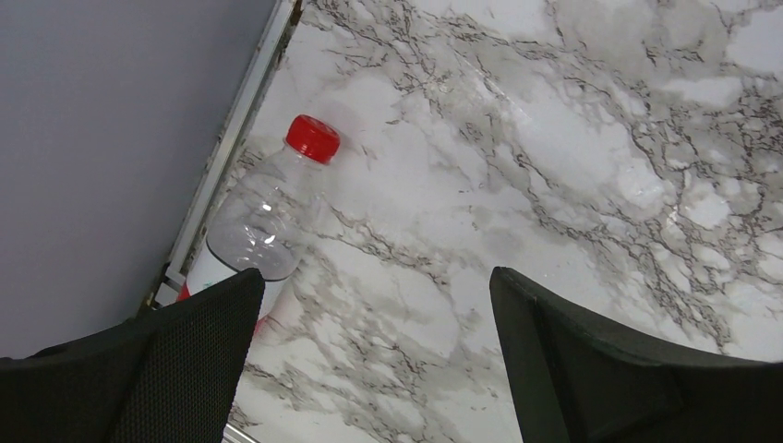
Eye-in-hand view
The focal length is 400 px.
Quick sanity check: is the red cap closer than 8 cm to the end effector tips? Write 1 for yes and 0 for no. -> 0
